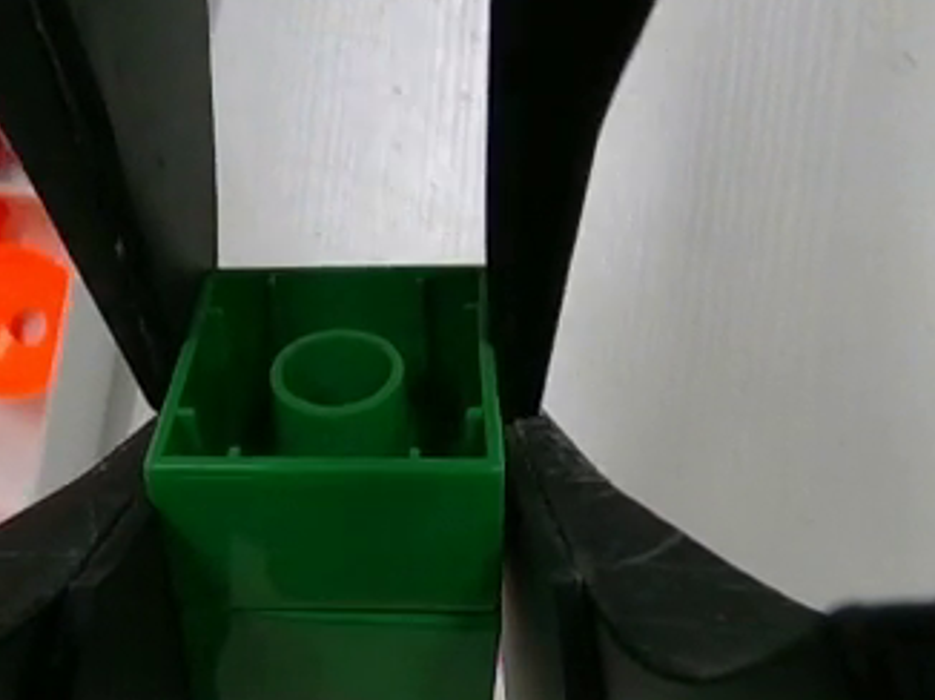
[request] Can the hand, opened 6.5 centimetres, get around the green brick at 322,477? True or false?
[reply] true
[request] Can you tell how far the green brick at 322,477 is from the camera, in cm? No need to be exact. Don't use digits.
[reply] ten centimetres
